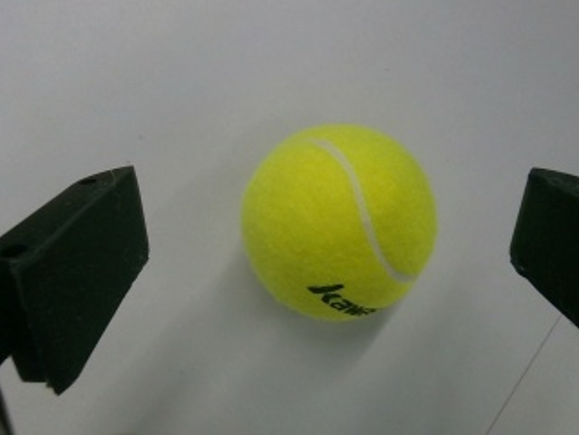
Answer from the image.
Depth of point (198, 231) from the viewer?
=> It's roughly 6.4 in from the lens.
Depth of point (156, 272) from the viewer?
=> It's roughly 6.1 in from the lens.
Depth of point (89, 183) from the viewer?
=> It's roughly 3.3 in from the lens.
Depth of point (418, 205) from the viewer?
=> It's roughly 4.5 in from the lens.
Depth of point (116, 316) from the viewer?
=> It's roughly 5.8 in from the lens.
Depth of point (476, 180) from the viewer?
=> It's roughly 7.4 in from the lens.
